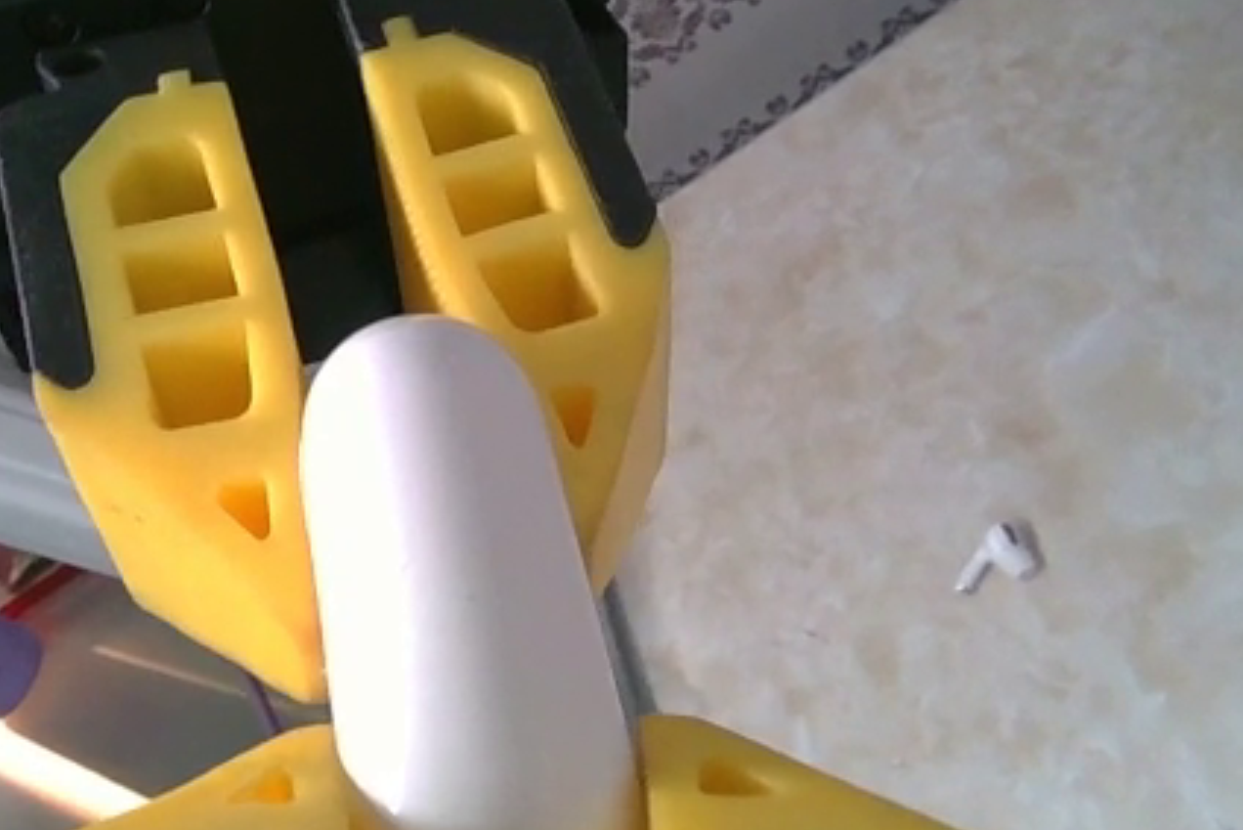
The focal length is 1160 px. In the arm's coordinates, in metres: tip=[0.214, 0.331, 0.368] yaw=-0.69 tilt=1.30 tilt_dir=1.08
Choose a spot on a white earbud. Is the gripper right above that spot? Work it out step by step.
White earbud: at (1009, 546)
Going straight down, the gripper lands at: (506, 788)
Offset right in the image ≈ 0.000 m
Offset up in the image ≈ 0.219 m
Image right, in the arm's axes = (cos(yaw), sin(yaw)) = (cos(-0.69), sin(-0.69)) = (0.771, -0.637)
Image up, in the arm's axes = (-sin(yaw), cos(yaw)) = (0.637, 0.771)
Move = offset right × image right + offset up × image up = 0.000 × (0.771, -0.637) + 0.219 × (0.637, 0.771) = (0.140, 0.169) m
Goal = tip + move = (0.214, 0.331) + (0.140, 0.169) = (0.354, 0.500) m
Length of the move = √(0.140² + 0.169²) = 0.219 m
Lined up (within 0.02 m)? 0.219 ≥ 0.02, so no
